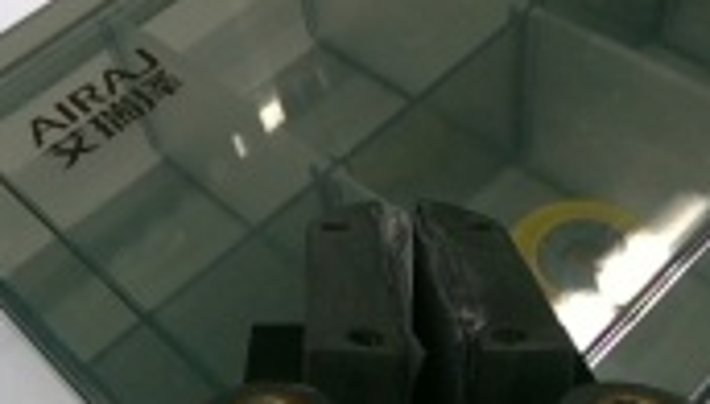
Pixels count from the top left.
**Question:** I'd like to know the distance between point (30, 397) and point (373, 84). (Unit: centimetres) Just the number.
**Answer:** 10.2

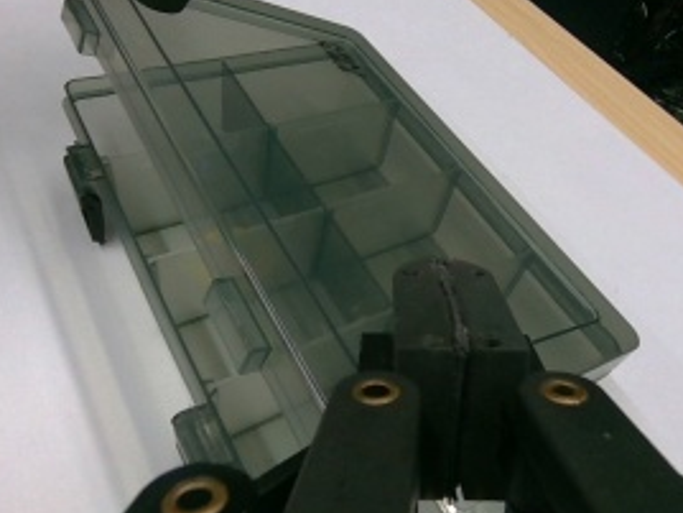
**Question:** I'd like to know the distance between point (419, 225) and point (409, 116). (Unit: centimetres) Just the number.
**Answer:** 4.9

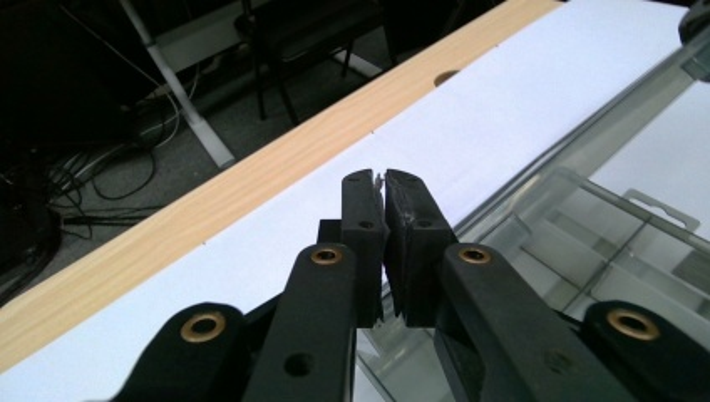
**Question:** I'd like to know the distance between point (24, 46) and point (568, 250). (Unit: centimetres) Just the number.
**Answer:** 158.9

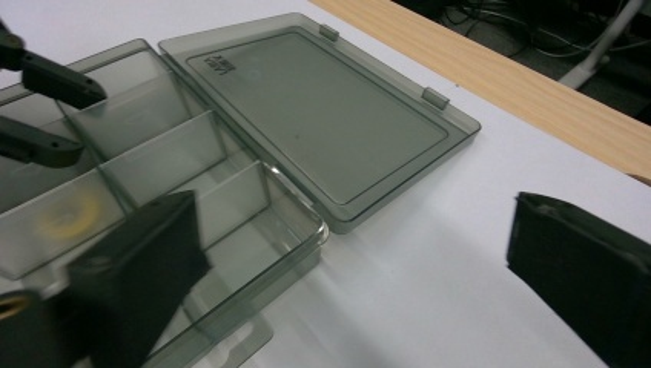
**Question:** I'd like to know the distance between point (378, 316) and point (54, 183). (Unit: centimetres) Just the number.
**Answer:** 20.6

